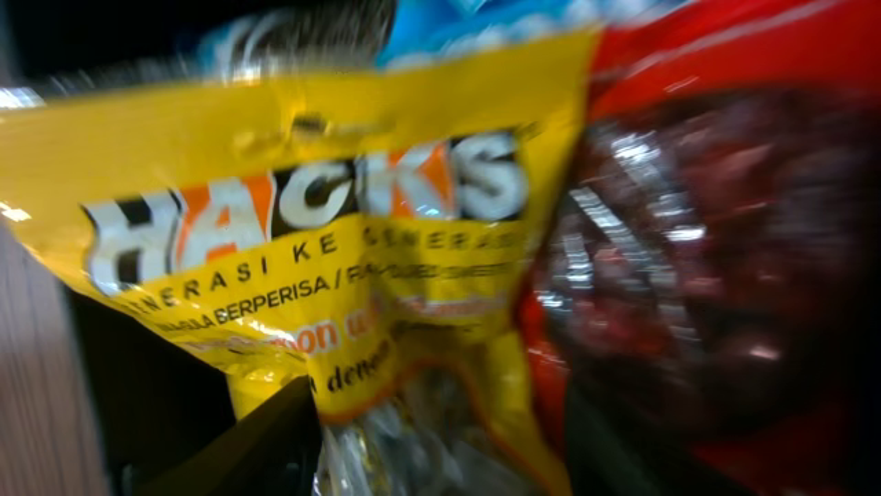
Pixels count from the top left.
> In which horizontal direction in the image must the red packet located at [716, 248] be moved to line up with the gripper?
Left.
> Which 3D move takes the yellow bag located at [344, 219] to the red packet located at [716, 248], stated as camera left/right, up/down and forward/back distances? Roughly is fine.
Right 78 millimetres / down 6 millimetres / forward 7 millimetres.
